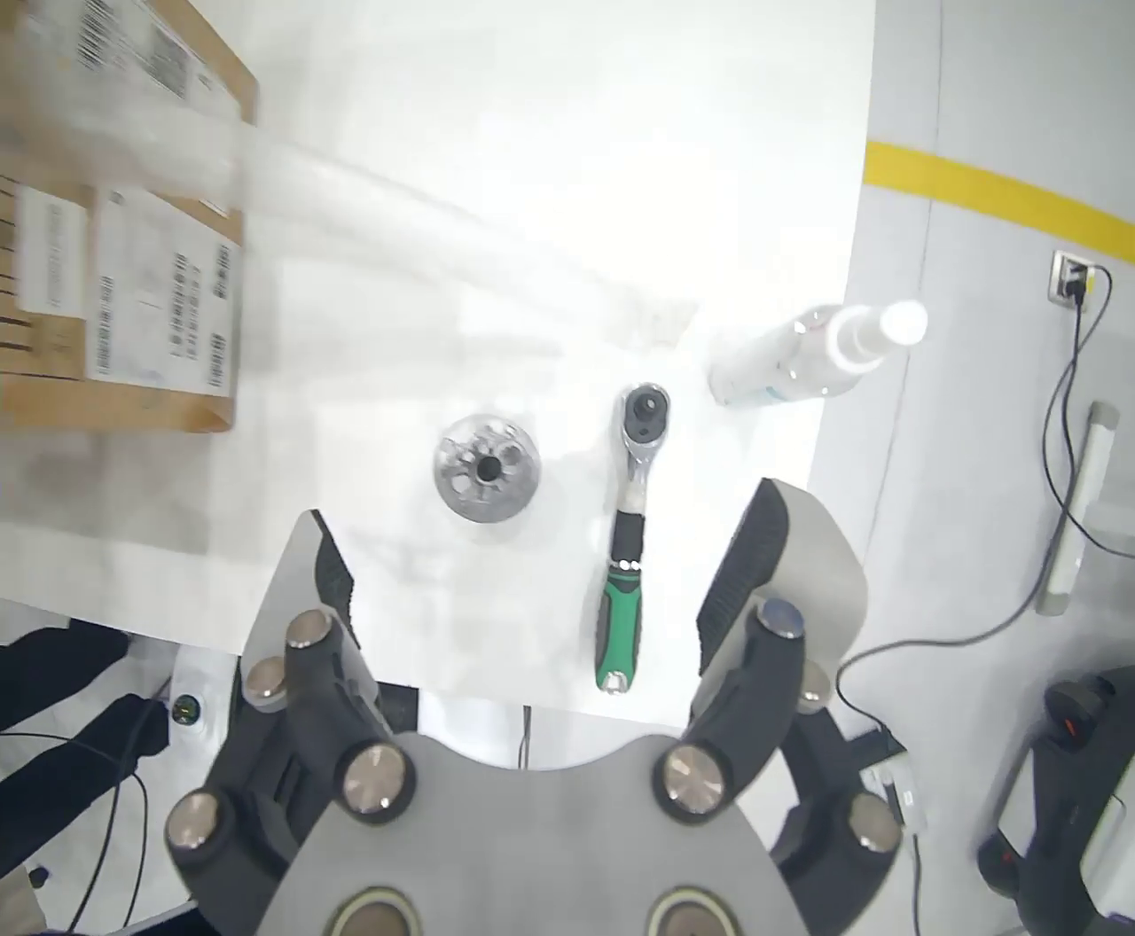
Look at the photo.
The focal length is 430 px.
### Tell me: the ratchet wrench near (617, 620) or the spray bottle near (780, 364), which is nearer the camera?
spray bottle

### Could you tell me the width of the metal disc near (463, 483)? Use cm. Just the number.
5.8

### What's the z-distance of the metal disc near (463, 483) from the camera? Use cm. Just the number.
23.3

